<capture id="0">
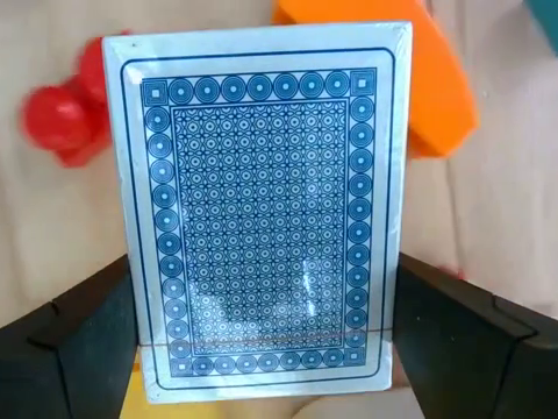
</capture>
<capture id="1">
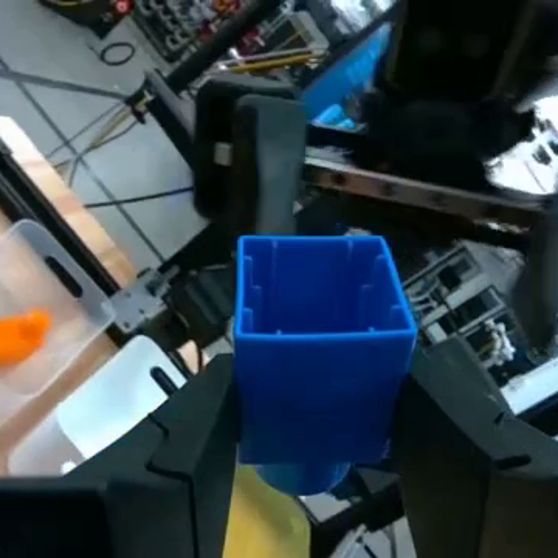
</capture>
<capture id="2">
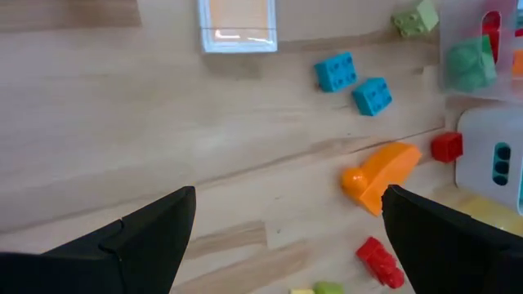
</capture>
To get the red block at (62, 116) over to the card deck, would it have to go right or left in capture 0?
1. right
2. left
1
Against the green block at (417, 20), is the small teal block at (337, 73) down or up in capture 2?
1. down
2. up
1
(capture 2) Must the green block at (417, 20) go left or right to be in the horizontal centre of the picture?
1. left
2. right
1
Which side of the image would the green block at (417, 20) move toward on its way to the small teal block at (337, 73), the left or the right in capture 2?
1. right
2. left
2
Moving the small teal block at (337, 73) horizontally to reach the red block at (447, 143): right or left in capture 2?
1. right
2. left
1
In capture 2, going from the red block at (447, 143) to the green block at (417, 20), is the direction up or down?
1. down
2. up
2
